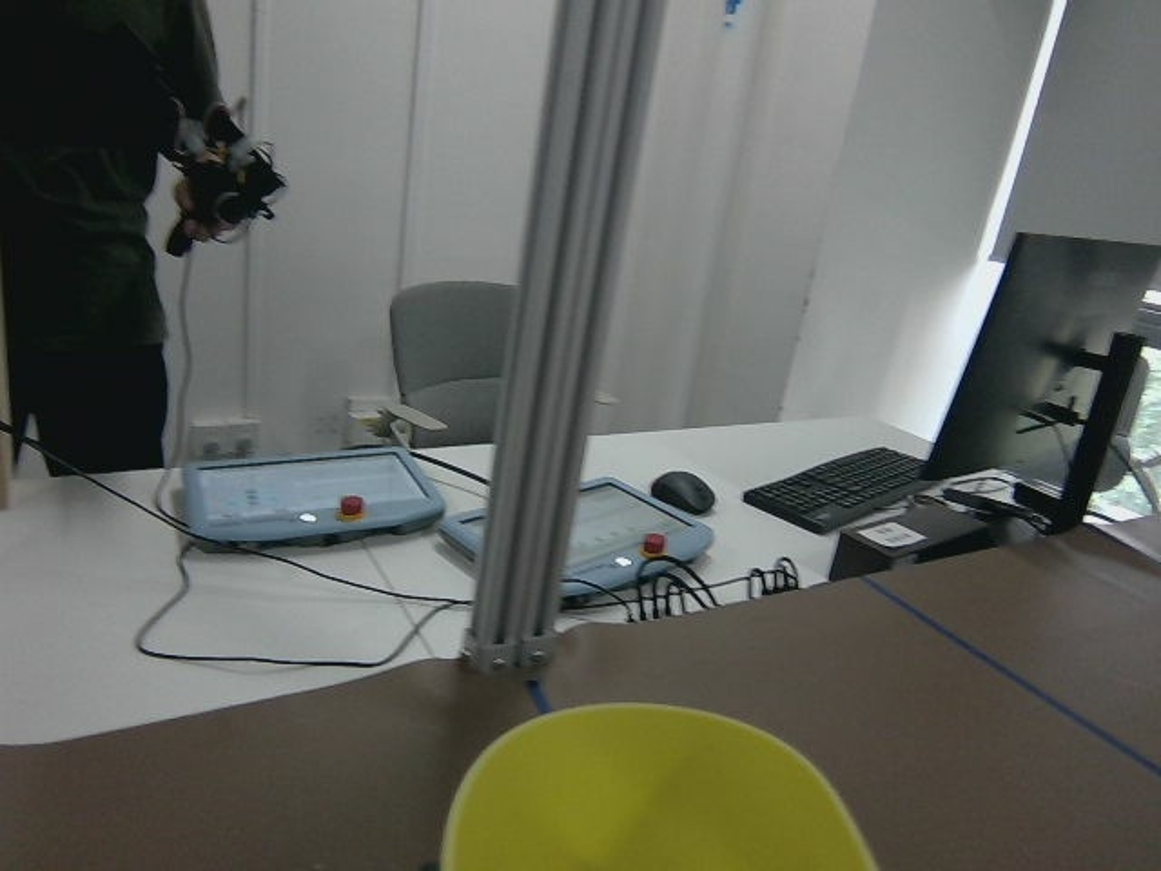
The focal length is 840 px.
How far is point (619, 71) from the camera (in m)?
0.511
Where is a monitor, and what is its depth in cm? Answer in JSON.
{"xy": [1038, 400], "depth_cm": 116.1}
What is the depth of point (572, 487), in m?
0.599
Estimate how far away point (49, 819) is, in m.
0.456
